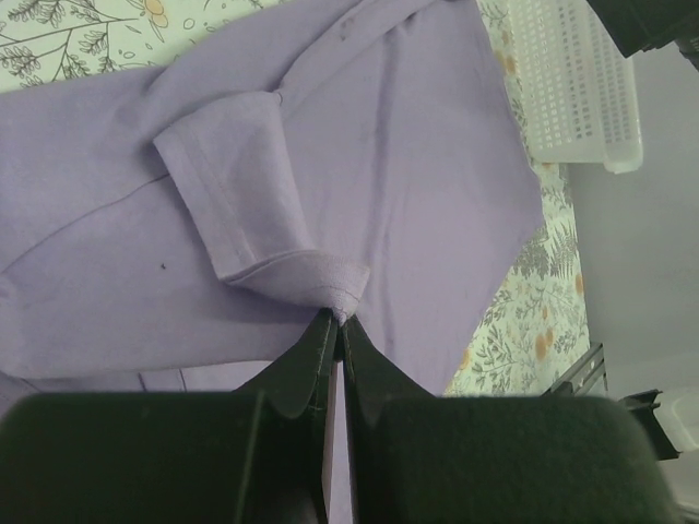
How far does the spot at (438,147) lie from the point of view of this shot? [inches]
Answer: 17.9 inches
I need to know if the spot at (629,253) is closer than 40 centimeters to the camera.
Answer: no
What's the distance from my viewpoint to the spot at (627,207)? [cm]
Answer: 74.5 centimeters
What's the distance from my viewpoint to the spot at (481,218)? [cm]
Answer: 50.8 centimeters
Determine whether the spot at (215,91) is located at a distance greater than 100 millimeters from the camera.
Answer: yes
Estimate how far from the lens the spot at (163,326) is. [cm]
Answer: 22.7 centimeters
